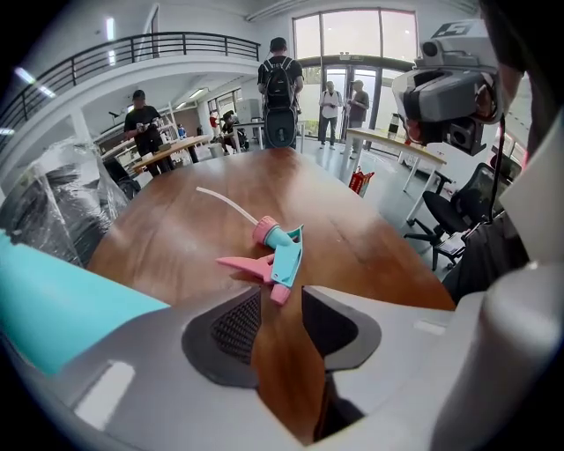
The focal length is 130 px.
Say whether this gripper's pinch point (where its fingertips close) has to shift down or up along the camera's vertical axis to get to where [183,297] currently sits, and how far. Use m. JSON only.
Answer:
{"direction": "down", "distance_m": 0.024}

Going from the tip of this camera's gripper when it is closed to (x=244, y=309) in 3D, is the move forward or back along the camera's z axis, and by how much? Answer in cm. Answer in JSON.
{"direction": "back", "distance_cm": 2.2}

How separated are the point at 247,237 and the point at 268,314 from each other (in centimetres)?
9.5

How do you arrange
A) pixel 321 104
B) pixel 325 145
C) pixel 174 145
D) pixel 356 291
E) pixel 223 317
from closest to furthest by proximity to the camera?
pixel 223 317 → pixel 356 291 → pixel 174 145 → pixel 321 104 → pixel 325 145

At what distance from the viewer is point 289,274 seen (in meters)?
0.116

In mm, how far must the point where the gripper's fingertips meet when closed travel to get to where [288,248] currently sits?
36

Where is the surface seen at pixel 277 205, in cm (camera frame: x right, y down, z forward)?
(-0.7, -2.6, 21.3)

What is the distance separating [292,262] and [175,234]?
18.0 cm

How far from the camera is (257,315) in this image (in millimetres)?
102

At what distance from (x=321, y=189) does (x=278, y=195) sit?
8.4cm

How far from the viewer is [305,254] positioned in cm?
14.5

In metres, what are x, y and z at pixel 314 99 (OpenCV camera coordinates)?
(0.963, -3.634, 3.076)

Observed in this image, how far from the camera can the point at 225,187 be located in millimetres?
272

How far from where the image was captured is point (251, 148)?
3.177m

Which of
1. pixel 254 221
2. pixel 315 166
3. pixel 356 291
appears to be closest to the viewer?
pixel 356 291

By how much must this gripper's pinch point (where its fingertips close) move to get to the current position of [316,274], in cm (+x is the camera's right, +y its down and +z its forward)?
(2.7, 0.0, 1.7)

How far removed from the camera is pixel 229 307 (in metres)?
0.072

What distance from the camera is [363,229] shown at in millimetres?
167

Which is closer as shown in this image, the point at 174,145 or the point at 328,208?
the point at 328,208

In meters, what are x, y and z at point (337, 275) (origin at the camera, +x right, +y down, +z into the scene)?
(0.057, 0.054, 0.124)

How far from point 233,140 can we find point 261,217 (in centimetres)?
308.5

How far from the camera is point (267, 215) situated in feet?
0.643

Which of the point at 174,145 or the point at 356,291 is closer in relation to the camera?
the point at 356,291

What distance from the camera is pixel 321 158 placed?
96.05 inches

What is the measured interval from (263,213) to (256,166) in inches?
8.66

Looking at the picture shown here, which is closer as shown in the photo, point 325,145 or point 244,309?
point 244,309

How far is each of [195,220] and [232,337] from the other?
184 millimetres
